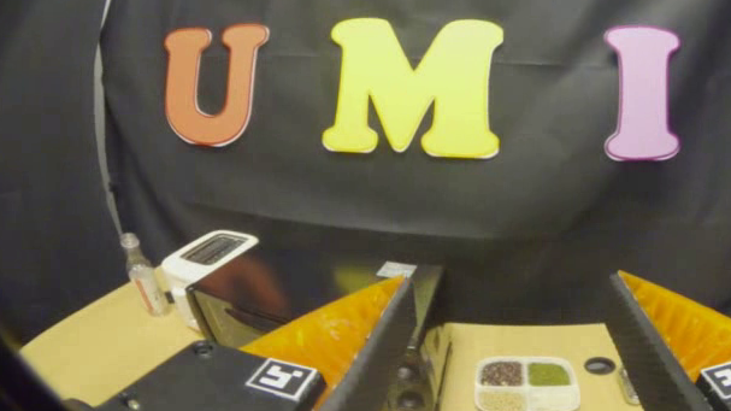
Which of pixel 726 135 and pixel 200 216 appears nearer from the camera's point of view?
pixel 726 135

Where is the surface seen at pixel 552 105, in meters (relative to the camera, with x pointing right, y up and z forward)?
(0.344, 0.212, 0.638)

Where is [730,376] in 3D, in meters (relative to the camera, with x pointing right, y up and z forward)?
(0.072, -0.053, 0.050)

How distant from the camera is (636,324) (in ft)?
0.314

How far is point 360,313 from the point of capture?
134 mm

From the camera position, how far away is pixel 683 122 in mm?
535

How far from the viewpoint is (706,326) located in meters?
0.078

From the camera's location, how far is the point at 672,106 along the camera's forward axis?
0.530 metres

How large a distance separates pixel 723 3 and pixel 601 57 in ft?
1.055

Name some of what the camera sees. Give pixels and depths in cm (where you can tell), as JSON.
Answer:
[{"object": "white toaster", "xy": [205, 257], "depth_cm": 68.7}, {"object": "white divided dish", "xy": [526, 388], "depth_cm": 50.7}, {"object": "small dark ring", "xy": [599, 365]}, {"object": "clear bottle", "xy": [146, 279]}, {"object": "boxy toaster oven", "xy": [273, 313], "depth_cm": 47.7}]

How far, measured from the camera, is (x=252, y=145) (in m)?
0.846

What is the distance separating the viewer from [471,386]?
550 mm

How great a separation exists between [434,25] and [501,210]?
0.441 metres

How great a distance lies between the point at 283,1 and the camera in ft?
2.462

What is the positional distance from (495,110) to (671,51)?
38.1 centimetres

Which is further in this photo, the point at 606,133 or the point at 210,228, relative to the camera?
the point at 210,228

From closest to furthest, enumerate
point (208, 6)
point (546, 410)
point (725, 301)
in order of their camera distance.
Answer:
point (546, 410), point (725, 301), point (208, 6)

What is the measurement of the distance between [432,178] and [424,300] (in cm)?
33.0
